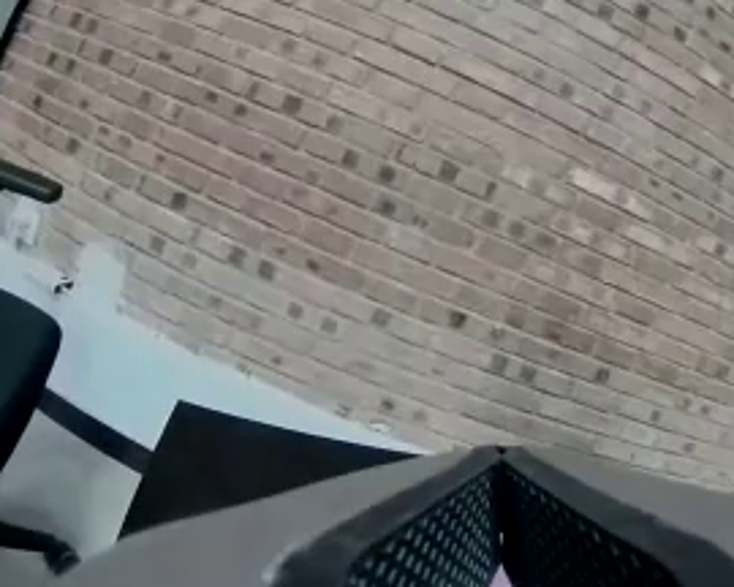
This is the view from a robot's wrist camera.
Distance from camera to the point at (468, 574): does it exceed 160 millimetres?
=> no
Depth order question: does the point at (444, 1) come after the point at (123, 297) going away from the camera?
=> no
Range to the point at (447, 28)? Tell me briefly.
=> The point at (447, 28) appears at a camera distance of 792 millimetres.
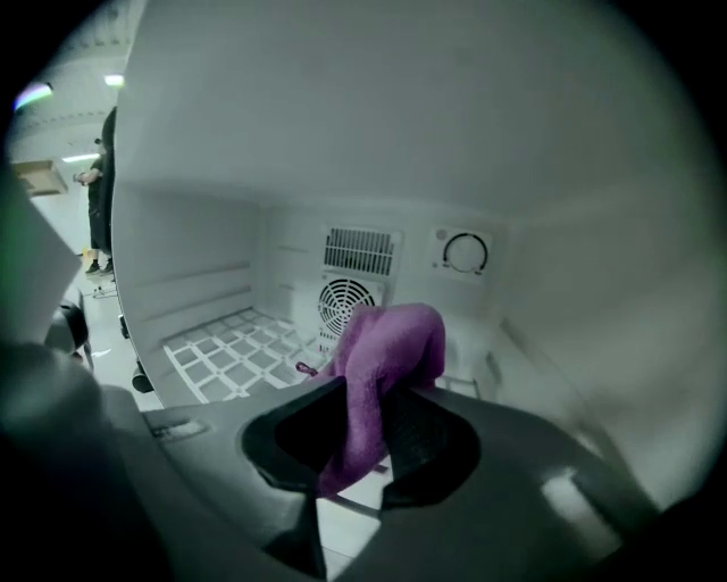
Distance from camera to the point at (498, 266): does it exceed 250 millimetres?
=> no
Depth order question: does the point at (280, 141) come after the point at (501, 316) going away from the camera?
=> no
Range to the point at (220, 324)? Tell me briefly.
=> The point at (220, 324) appears at a camera distance of 207 millimetres.
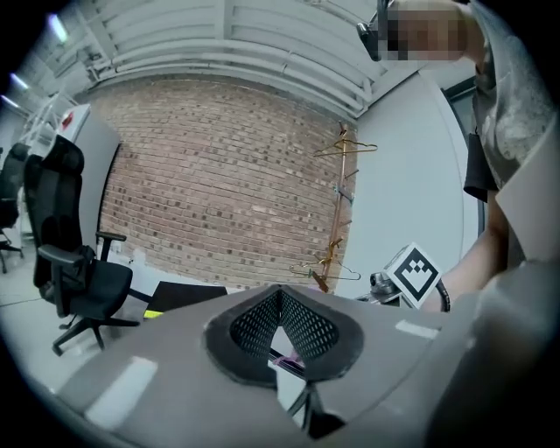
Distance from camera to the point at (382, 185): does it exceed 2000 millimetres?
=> no
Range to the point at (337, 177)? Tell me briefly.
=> The point at (337, 177) appears at a camera distance of 1332 millimetres.
